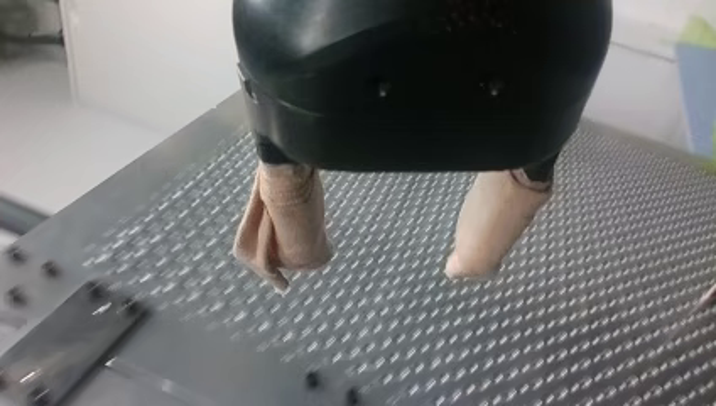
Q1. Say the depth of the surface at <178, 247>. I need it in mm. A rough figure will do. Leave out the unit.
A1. 439

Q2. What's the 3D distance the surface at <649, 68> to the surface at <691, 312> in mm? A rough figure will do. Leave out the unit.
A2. 799

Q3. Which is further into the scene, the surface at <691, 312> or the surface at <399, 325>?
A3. surface at <691, 312>

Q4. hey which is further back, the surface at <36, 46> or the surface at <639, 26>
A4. surface at <36, 46>

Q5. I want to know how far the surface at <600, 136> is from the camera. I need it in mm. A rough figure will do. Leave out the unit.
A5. 815

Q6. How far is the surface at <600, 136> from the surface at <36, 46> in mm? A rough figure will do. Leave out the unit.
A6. 2205

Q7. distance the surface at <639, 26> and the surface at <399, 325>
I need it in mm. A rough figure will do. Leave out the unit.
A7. 1134

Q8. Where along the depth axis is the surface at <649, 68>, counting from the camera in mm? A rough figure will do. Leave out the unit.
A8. 1124

